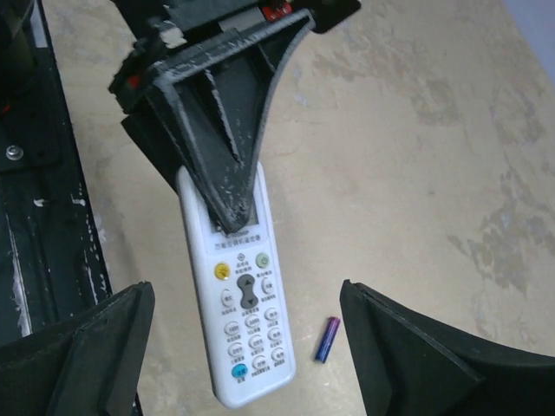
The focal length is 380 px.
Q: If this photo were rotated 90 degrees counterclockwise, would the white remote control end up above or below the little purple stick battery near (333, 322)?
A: below
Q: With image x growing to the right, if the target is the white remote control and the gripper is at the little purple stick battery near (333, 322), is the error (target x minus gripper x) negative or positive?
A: negative
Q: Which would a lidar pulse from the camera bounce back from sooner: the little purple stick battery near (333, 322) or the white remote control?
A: the white remote control
